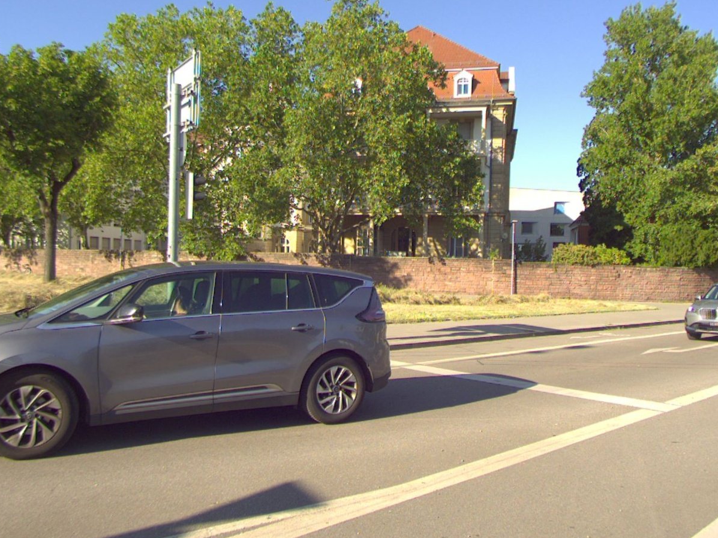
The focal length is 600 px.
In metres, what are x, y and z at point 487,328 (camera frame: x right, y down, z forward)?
(3.48, 1.55, 16.34)

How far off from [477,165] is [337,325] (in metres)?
36.2

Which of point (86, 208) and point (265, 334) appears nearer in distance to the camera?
point (265, 334)

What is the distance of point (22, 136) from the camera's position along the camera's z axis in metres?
22.7

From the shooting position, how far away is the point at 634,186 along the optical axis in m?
47.5

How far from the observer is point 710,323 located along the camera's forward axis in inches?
637

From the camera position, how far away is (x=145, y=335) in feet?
17.3

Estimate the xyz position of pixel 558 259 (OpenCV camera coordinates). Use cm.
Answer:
(1266, -59, 3829)

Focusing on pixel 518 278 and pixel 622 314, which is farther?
pixel 518 278

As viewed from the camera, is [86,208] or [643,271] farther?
[86,208]

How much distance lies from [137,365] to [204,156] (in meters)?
37.5

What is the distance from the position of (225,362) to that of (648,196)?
158 feet

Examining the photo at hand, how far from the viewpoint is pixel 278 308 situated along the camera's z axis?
600 cm

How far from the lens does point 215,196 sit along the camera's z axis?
138ft

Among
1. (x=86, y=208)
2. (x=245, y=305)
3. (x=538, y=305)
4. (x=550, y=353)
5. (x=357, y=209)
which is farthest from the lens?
(x=357, y=209)

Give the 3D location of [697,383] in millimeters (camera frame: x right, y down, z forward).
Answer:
(5034, 1652, 9037)

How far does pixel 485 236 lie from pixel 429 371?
41833 mm

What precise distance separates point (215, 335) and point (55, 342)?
1.36 m

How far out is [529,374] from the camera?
379 inches

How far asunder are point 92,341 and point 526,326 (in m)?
14.2

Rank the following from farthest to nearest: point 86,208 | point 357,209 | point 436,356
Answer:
1. point 357,209
2. point 86,208
3. point 436,356

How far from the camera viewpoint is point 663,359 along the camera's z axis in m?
11.7

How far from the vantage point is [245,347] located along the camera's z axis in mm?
5748
